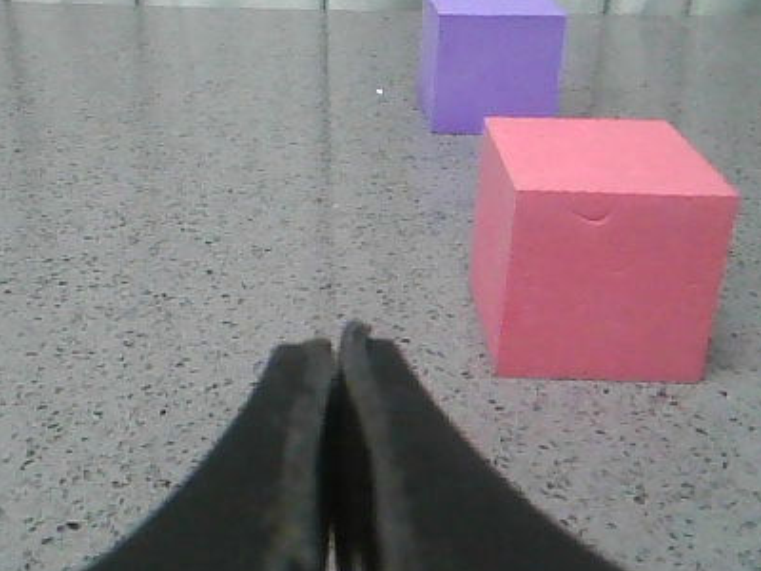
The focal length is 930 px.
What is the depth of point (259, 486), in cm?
8.2
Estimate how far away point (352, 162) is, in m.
0.422
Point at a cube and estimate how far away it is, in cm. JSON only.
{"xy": [604, 217], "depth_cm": 25.0}
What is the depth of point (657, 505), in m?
0.225
